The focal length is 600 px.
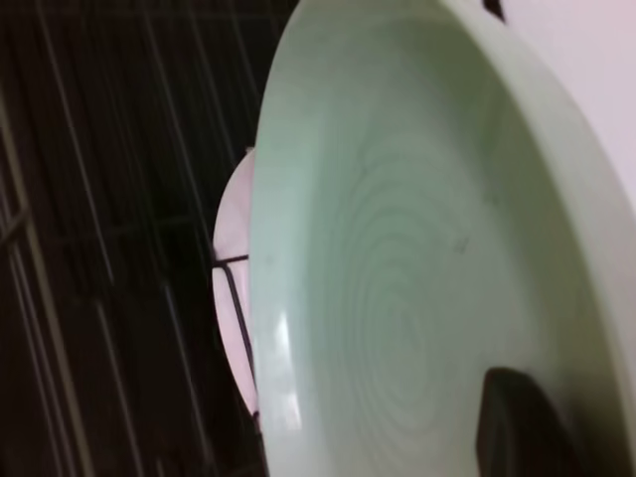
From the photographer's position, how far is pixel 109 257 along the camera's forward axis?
34.1 cm

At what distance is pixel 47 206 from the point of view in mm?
326

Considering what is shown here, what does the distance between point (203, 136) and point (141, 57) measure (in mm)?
59

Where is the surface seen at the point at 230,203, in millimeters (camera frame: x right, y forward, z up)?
(-42, 328, 29)

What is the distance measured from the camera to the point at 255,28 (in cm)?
42.3

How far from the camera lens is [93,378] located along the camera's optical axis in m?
0.327

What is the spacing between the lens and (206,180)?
384 millimetres

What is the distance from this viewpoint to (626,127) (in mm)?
328

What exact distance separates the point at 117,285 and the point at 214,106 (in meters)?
0.134

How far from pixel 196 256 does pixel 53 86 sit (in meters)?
0.123

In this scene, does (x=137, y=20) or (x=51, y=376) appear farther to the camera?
(x=137, y=20)

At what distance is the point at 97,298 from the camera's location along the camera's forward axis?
0.334 meters

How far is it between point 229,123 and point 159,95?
0.049m

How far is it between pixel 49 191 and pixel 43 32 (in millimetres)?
91

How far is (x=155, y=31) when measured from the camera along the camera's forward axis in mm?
378

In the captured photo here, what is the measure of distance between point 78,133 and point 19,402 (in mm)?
147

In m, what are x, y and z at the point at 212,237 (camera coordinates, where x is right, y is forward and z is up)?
(-0.060, 0.378, 0.012)

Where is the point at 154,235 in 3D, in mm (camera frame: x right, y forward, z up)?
(-91, 358, 13)

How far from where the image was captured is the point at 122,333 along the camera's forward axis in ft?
1.113

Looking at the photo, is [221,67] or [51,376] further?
[221,67]

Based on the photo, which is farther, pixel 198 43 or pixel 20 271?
pixel 198 43
